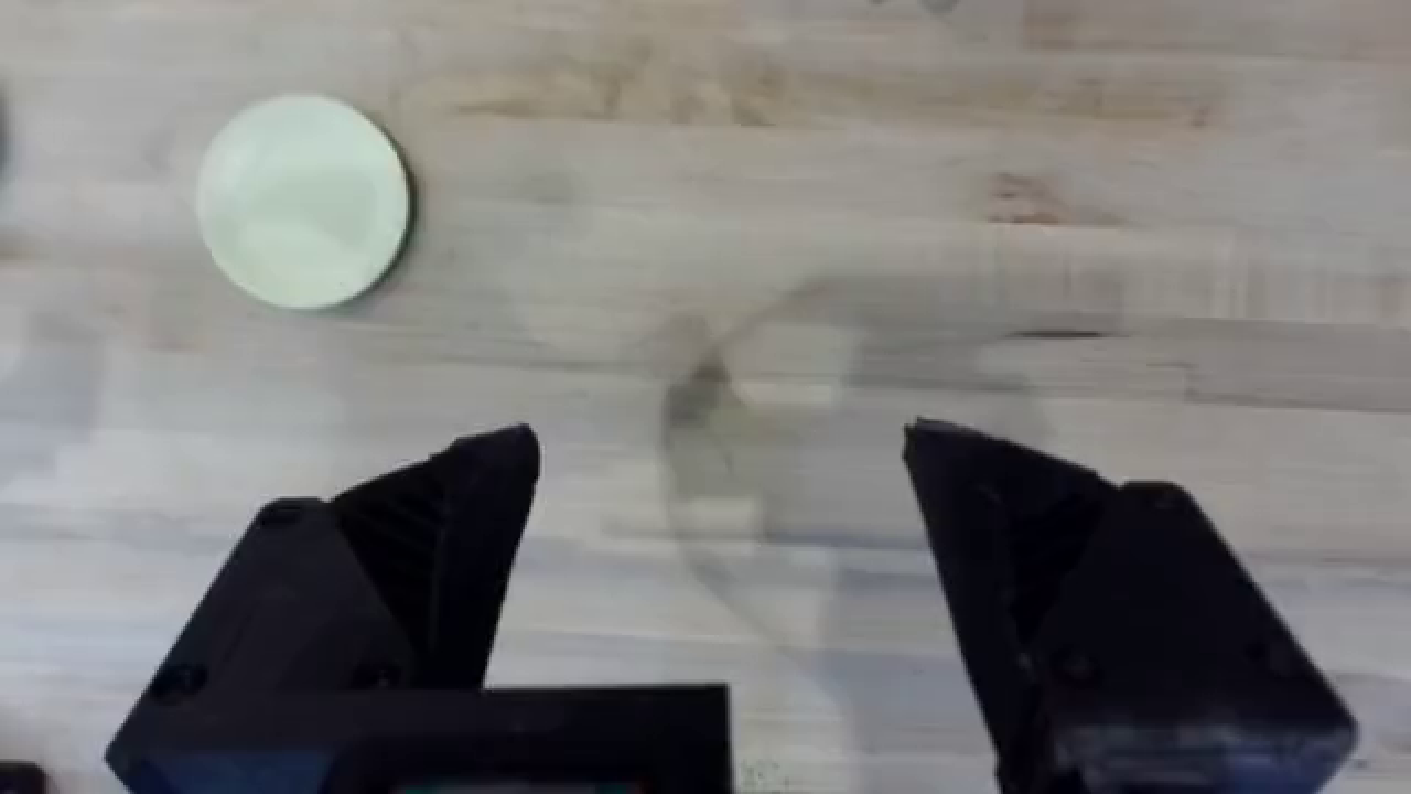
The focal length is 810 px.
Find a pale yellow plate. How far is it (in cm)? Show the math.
Location: (303, 199)
Edge pixels: (195, 202), (415, 202)
Apparent size = 415 − 195 = 220 px
Physical size ≈ 12.3 cm
Depth = focal length × physical size ÷ apparent size = 810 × 12.3 ÷ 220 = 45.3 cm
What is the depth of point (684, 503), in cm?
43.6
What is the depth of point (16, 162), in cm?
44.1
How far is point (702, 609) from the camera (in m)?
0.439
